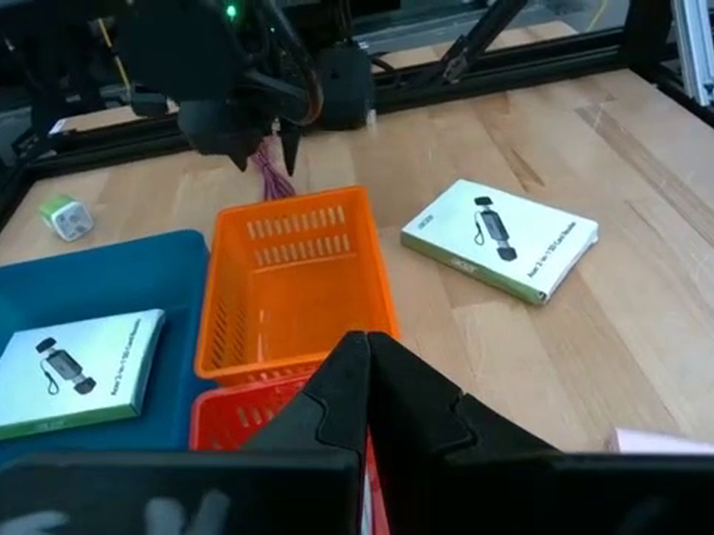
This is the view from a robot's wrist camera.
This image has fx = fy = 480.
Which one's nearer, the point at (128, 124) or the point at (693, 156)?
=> The point at (693, 156).
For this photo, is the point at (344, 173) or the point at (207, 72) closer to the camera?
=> The point at (207, 72).
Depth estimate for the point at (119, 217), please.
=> About 18.5 inches.
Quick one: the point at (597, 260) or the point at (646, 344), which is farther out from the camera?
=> The point at (597, 260).
